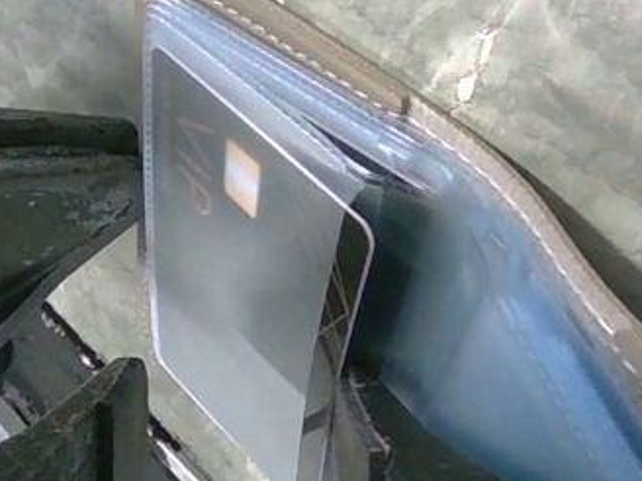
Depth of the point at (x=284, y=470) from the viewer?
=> roughly 0.168 m
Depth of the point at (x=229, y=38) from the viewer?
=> roughly 0.135 m
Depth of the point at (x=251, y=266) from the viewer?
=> roughly 0.146 m
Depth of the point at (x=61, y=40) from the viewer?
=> roughly 0.190 m
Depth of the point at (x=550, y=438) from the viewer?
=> roughly 0.116 m
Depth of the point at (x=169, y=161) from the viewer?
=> roughly 0.154 m
